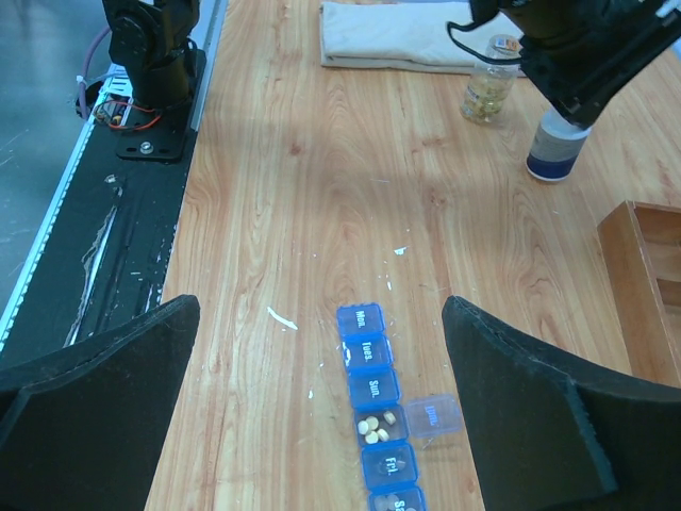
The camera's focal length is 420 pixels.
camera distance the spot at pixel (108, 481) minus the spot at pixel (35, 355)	-24.1 cm
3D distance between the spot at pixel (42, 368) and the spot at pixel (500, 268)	40.2 cm
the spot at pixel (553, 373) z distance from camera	8.0 cm
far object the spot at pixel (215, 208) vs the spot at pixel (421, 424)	the spot at pixel (215, 208)
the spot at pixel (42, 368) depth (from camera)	8.4 cm
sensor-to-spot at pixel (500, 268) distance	41.6 cm
